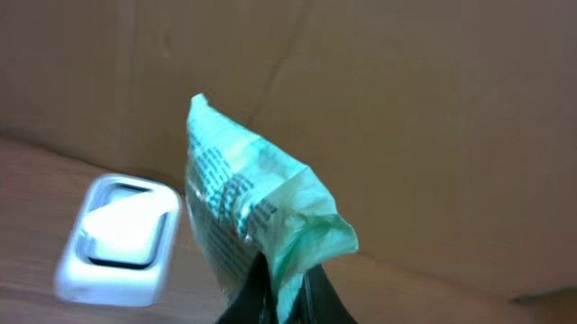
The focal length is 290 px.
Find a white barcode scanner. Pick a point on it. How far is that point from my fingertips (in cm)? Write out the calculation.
Where the fingertips would meet: pixel (285, 268), depth ≈ 9.5 cm
White barcode scanner: pixel (118, 238), depth ≈ 29.5 cm
Forward = object depth - fingertip depth = 29.5 - 9.5 = 20.0 cm
Right of the fingertips ≈ -17.0 cm
Down from the fingertips ≈ 4.5 cm
Straight-line distance = √(forward² + right² + down²) = √(20.0² + (-17.0)² + 4.5²) = 26.6 cm
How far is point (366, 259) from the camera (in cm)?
50.5
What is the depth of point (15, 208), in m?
0.333
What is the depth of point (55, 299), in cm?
30.3
